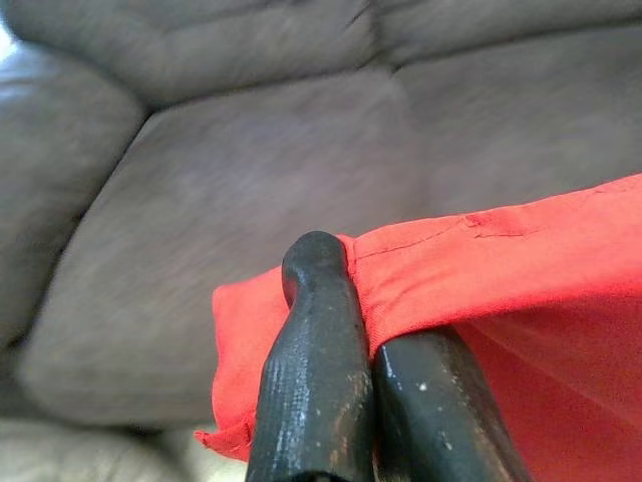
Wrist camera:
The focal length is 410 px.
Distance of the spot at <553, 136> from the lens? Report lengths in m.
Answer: 0.465m
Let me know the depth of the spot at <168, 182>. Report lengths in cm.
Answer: 54.4cm
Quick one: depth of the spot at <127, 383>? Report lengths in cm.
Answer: 45.6cm
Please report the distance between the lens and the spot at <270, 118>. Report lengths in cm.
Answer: 60.1cm
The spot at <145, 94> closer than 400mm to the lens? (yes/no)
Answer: No
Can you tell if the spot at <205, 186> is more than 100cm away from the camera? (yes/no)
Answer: No
